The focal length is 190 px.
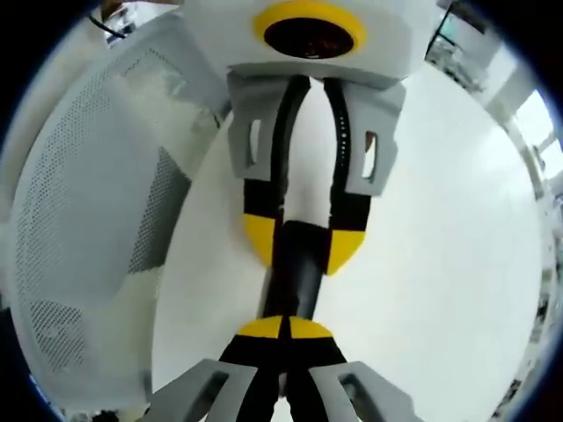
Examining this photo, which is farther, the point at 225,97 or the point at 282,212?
the point at 225,97

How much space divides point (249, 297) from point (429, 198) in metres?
0.211

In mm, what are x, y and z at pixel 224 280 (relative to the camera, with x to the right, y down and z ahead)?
(-48, 46, 143)

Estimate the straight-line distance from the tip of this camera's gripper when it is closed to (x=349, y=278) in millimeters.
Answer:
48

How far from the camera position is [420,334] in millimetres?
126

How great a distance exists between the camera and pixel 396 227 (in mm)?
152

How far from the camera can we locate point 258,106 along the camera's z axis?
0.080 meters

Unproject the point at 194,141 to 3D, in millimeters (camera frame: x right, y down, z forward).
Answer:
(-542, -511, 972)

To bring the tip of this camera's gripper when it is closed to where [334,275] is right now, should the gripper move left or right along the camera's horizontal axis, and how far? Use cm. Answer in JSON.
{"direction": "right", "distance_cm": 3.1}

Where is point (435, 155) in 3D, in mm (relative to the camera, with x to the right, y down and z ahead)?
(203, -94, 174)

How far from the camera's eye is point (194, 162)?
1.046 metres

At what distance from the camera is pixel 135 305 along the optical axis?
2.350 ft

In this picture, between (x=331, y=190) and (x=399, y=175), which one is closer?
(x=331, y=190)

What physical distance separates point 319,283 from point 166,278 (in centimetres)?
13.6

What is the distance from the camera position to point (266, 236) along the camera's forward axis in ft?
0.396

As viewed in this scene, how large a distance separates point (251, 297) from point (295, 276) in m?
0.042

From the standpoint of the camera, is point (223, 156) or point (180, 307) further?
point (223, 156)

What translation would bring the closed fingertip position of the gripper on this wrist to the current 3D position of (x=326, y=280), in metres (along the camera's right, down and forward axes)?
(0.024, -0.011, 0.015)

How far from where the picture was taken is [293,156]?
0.169 metres

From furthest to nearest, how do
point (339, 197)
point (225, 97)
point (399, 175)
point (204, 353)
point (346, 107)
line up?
point (225, 97) > point (399, 175) > point (204, 353) > point (339, 197) > point (346, 107)

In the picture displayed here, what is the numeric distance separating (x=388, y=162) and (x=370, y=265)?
0.308ft

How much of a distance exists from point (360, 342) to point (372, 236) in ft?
0.315

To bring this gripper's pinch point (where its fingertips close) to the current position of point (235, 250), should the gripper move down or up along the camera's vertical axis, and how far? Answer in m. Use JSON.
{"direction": "up", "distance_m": 0.035}

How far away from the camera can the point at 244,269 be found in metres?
0.146

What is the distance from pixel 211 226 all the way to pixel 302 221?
7.8 cm

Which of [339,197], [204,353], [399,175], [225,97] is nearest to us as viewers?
[339,197]

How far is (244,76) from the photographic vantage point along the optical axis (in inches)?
2.75
